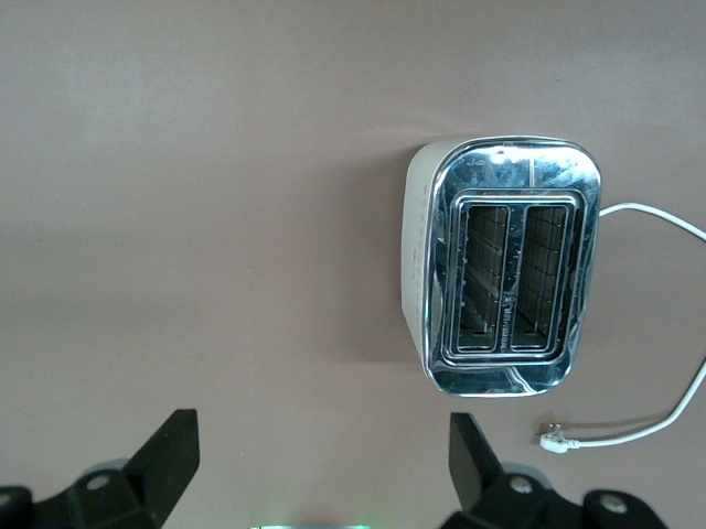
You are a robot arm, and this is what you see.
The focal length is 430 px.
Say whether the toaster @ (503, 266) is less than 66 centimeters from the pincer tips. yes
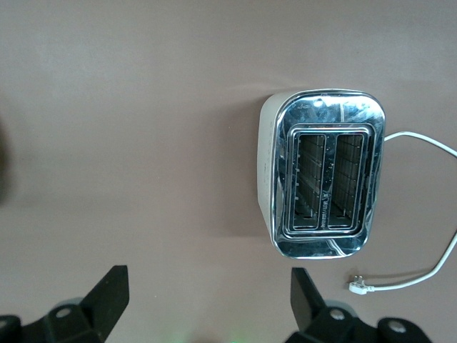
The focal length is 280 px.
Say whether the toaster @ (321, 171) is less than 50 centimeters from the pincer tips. yes
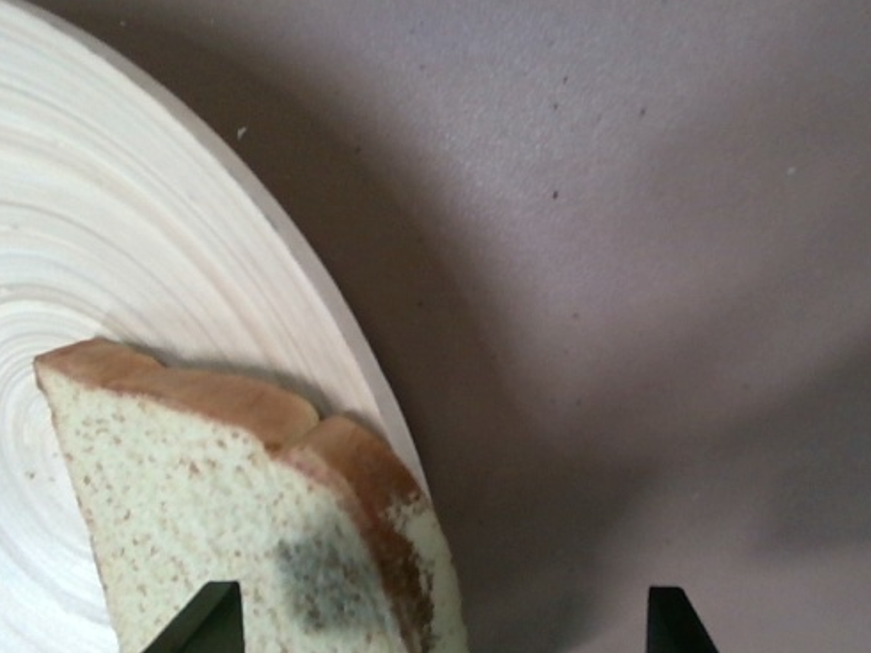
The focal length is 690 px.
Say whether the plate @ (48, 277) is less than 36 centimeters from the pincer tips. yes
